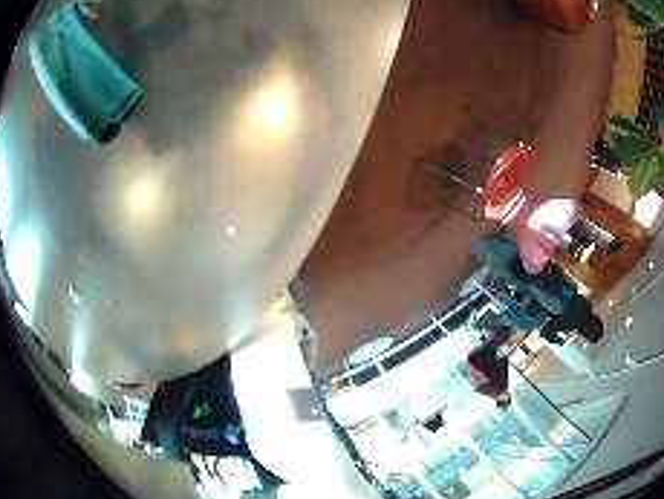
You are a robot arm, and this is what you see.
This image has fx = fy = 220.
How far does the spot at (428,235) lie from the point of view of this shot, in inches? About 61.4 inches.
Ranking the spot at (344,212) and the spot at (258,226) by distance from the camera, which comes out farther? The spot at (344,212).
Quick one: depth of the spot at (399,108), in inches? About 32.5 inches.
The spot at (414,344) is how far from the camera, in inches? About 117.7 inches.
